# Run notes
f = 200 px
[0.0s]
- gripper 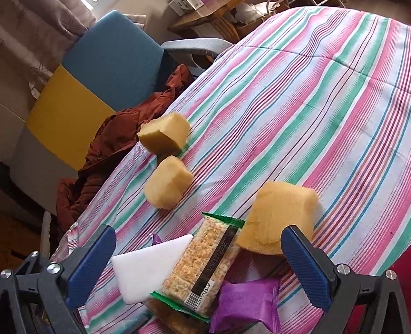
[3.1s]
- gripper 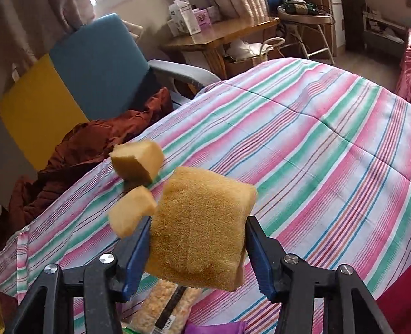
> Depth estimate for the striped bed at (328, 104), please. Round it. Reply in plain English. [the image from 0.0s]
From the look of it, the striped bed at (328, 104) is 21 cm from the camera.
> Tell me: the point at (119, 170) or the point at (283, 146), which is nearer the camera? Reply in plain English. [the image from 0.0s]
Looking at the point at (119, 170) and the point at (283, 146), the camera sits closer to the point at (283, 146).
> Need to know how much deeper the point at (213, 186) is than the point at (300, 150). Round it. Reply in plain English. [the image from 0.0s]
From the viewpoint, the point at (213, 186) is farther than the point at (300, 150) by approximately 5 cm.
